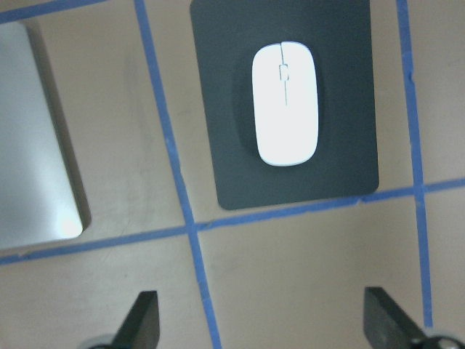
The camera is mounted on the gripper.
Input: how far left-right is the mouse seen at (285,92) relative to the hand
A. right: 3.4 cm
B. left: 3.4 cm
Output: A
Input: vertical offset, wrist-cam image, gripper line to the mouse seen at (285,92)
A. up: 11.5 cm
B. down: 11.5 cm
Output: A
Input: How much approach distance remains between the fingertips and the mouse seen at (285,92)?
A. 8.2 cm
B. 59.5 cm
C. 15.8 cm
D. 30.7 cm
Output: C
